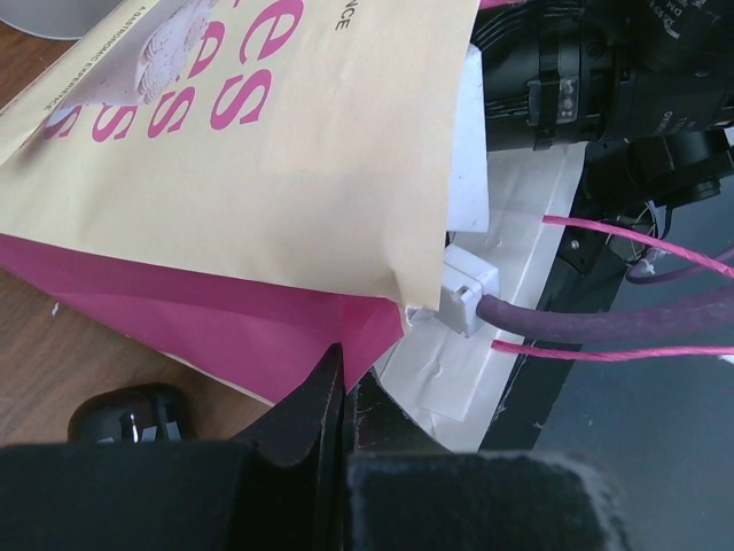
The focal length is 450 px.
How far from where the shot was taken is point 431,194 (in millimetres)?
97

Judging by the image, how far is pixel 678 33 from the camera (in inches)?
4.92

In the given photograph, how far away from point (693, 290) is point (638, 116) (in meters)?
0.455

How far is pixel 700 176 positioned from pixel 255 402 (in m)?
0.403

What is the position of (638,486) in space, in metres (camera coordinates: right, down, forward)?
(0.264, 0.207, 0.443)

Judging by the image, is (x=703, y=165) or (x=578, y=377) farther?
(x=578, y=377)

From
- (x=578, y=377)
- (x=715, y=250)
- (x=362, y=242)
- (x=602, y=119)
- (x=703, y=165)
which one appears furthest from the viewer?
(x=715, y=250)

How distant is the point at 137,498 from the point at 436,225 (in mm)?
77

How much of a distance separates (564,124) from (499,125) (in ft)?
0.079

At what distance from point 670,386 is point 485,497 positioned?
0.558 metres

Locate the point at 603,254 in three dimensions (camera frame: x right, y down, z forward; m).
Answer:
(0.248, -0.027, 0.480)

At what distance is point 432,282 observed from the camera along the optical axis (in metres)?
0.099

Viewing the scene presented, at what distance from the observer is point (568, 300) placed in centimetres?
45.2

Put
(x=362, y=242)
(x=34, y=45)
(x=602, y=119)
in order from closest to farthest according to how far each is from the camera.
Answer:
(x=362, y=242) → (x=602, y=119) → (x=34, y=45)

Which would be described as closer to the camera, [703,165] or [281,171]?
[281,171]

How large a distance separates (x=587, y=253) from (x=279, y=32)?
0.418 meters

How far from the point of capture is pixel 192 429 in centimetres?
27.2

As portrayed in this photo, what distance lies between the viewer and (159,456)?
0.109 ft

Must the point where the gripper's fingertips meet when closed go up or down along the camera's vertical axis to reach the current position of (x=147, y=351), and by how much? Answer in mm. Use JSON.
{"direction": "down", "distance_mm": 27}

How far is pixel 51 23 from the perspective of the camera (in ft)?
1.018

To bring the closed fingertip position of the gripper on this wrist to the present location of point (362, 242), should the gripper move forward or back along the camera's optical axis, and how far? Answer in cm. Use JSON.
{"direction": "back", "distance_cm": 4.3}

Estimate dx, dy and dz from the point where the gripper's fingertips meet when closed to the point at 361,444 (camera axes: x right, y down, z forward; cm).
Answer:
(0.6, 0.3, -7.5)

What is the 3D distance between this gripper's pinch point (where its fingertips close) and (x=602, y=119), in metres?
0.129

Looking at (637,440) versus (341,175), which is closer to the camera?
(341,175)

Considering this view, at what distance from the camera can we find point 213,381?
1.062ft

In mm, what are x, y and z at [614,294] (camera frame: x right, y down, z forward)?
(257, 16, 476)

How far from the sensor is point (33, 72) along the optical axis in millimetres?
314
